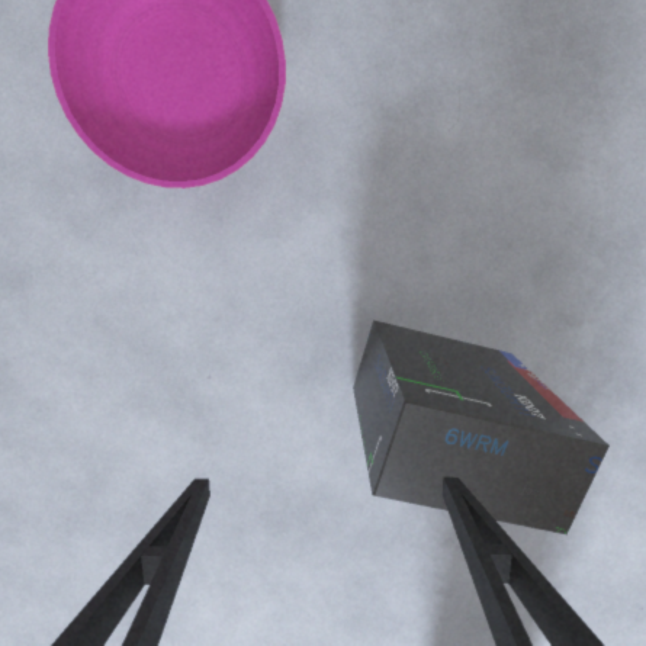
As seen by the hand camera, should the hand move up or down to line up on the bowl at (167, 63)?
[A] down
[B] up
B
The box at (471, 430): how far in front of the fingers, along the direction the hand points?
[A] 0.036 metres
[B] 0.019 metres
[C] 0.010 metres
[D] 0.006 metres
A
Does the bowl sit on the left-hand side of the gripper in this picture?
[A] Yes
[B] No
A
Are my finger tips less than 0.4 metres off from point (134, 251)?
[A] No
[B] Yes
B
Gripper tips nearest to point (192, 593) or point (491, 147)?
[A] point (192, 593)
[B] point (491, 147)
B
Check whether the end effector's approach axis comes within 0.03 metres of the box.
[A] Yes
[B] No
B
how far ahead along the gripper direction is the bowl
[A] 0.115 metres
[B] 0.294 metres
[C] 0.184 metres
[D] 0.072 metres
A
